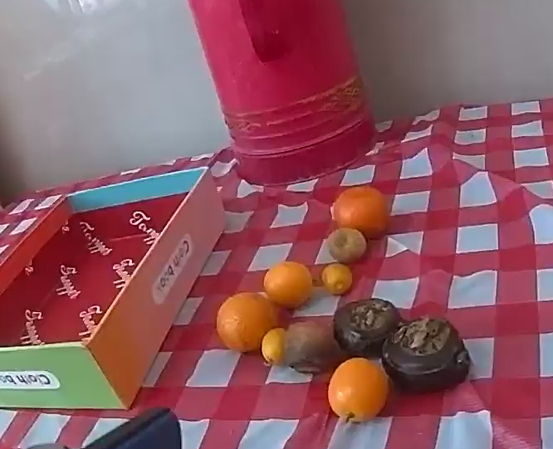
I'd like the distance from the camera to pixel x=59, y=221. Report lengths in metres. 0.567
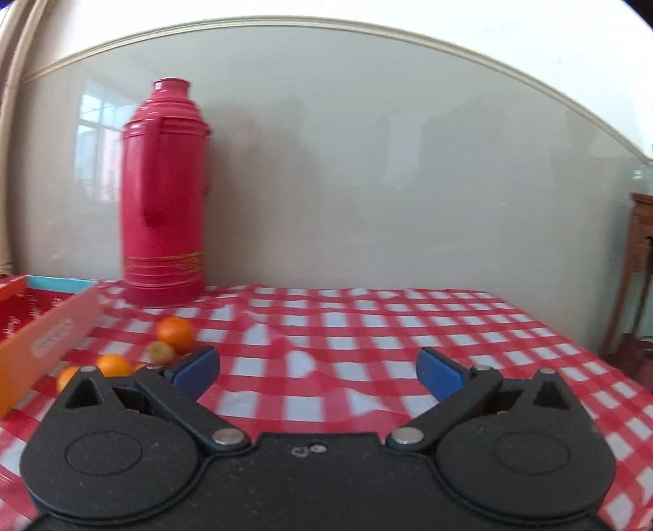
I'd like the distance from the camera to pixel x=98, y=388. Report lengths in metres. 0.065
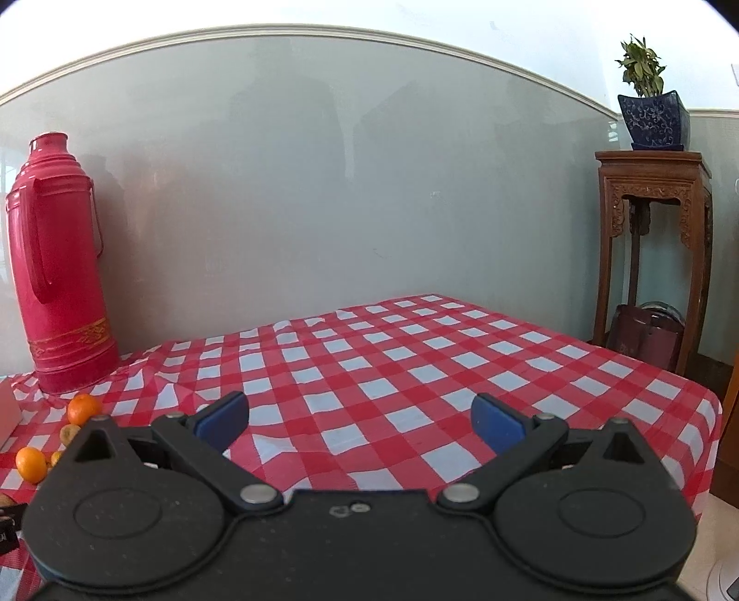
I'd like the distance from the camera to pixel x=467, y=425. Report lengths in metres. 0.246
